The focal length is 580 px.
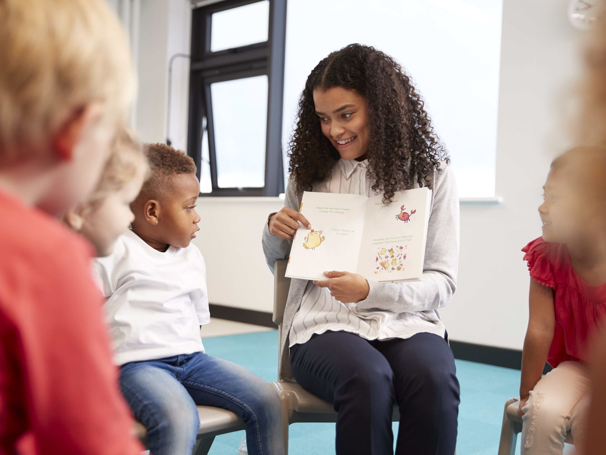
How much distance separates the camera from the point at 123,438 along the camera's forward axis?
53cm

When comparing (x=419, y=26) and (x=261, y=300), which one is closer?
(x=419, y=26)

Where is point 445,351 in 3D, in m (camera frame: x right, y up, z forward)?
(0.34, -0.30, 1.40)

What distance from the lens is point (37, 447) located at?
0.51m

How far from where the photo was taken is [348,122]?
1657 mm

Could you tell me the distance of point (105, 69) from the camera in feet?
1.80

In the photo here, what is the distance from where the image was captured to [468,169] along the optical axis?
377 cm

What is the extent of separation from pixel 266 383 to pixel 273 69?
12.9ft

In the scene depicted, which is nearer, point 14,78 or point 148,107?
point 14,78

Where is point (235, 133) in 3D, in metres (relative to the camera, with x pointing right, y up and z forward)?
(-0.63, 0.87, 5.44)

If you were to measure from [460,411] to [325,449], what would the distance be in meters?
0.75

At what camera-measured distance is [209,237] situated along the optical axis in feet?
17.3

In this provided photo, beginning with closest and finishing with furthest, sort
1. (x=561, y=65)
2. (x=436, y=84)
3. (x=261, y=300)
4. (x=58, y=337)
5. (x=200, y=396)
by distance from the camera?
(x=58, y=337) → (x=200, y=396) → (x=561, y=65) → (x=436, y=84) → (x=261, y=300)

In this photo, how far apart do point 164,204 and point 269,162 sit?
3457mm

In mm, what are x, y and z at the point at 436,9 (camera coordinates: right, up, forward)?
(901, 1471, 3919)

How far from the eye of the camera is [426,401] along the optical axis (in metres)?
1.26

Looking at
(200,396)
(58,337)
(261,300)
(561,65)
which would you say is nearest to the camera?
(58,337)

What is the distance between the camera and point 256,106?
5225 millimetres

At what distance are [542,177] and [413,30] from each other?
145cm

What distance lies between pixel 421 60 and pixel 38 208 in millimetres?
3752

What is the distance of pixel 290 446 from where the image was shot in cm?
219

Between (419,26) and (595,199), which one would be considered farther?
(419,26)

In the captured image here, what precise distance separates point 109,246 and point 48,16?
0.42 metres
